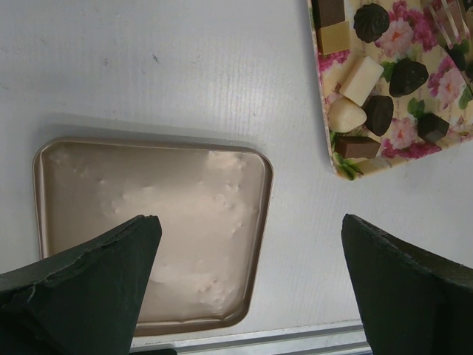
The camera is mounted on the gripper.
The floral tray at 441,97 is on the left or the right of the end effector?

right

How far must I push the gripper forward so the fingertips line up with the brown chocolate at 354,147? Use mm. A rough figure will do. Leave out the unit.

124

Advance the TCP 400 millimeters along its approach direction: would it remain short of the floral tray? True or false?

False

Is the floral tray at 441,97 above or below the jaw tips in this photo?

Above

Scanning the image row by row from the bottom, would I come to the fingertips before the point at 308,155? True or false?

True

